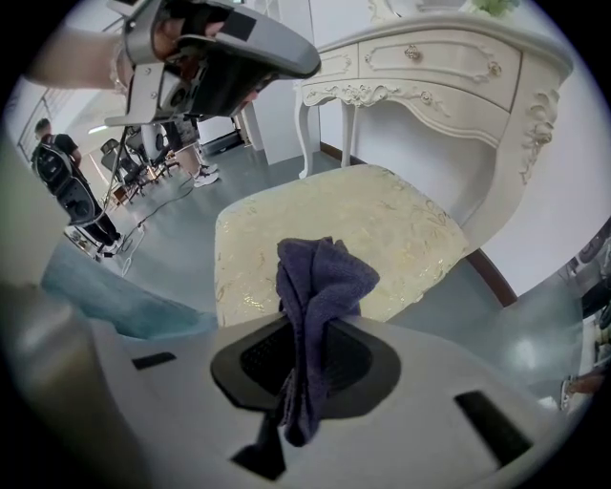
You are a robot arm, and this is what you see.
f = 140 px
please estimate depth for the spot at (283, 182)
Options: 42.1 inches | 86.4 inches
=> 42.1 inches
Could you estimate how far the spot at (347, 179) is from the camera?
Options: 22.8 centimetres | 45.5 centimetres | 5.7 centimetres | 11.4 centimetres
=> 22.8 centimetres
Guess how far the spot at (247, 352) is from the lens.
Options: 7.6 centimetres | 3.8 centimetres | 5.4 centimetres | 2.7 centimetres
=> 5.4 centimetres
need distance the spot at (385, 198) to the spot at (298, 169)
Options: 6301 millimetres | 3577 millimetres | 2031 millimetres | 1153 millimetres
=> 1153 millimetres
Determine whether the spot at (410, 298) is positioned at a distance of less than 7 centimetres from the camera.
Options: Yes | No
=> No
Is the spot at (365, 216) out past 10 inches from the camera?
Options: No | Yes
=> No
